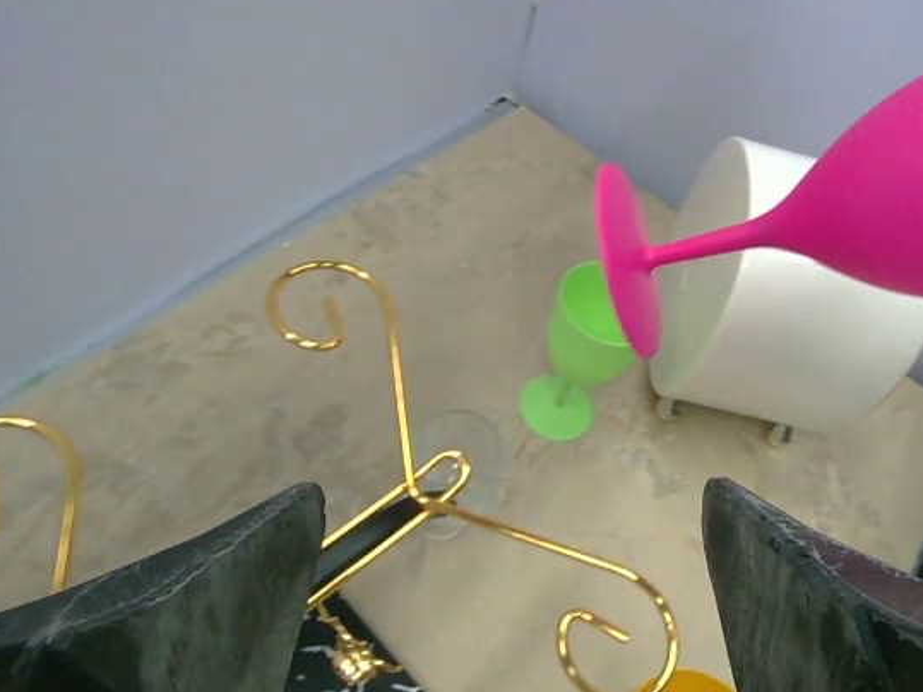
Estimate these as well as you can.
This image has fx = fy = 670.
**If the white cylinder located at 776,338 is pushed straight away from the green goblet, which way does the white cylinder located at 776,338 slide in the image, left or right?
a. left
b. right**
b.

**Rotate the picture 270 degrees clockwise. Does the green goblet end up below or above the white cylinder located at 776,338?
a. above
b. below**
b.

